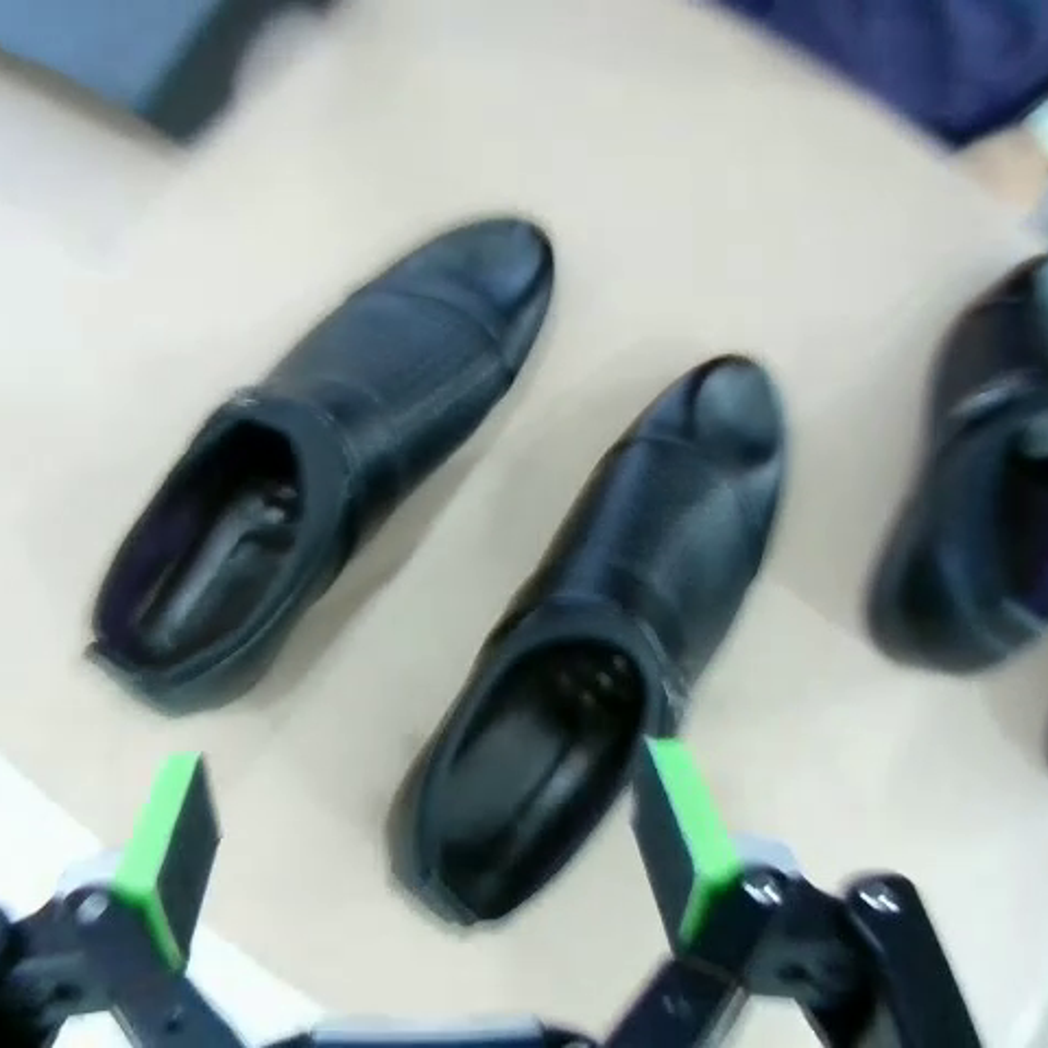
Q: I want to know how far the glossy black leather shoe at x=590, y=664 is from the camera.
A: 10.5 inches
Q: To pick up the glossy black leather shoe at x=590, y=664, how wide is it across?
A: 2.8 inches
